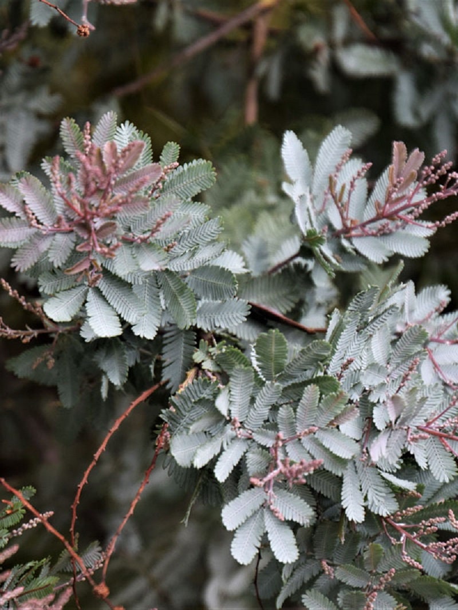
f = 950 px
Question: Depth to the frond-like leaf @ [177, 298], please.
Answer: Looks like 0.346 m.

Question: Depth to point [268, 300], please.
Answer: Looks like 0.387 m.

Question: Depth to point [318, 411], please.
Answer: Looks like 0.339 m.

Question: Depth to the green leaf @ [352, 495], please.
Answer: Looks like 0.341 m.

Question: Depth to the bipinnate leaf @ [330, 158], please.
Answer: Looks like 0.398 m.

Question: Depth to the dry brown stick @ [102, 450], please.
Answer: Looks like 0.349 m.

